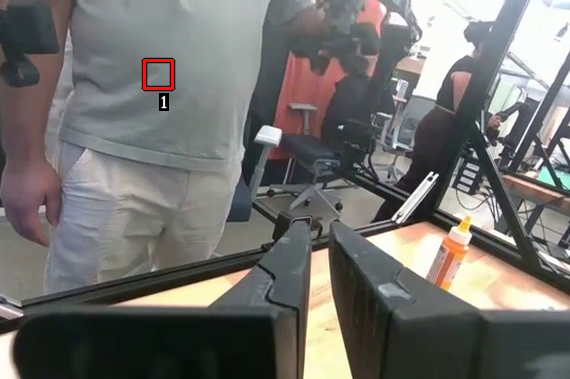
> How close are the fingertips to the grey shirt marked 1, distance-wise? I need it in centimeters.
About 41.0cm.
